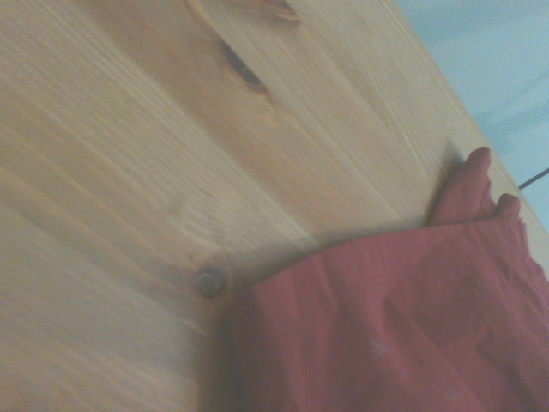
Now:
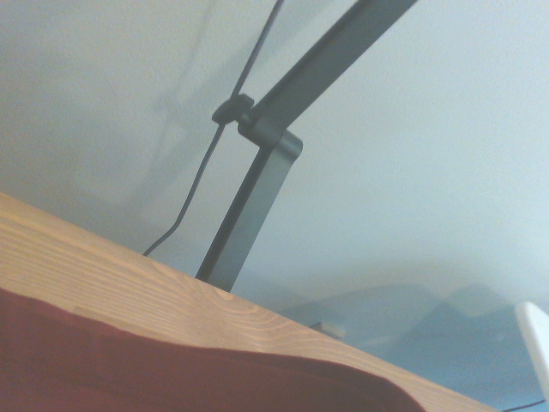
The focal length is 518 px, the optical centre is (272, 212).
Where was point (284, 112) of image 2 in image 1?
out of view
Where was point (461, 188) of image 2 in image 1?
out of view
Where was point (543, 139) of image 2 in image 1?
out of view
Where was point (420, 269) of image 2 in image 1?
out of view
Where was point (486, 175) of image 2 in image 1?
out of view
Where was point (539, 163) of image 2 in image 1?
out of view
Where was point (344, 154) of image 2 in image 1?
out of view
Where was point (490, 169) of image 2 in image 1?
out of view
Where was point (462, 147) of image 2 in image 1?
out of view
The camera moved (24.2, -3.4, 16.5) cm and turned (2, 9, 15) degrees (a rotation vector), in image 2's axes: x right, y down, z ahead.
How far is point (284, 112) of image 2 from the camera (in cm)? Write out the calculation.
Match in image 1: out of view, so can't triangulate
Depth by eye ≈ 39.0 cm
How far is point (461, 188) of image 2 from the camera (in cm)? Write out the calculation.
Match in image 1: out of view, so can't triangulate
Depth by eye ≈ 69.7 cm
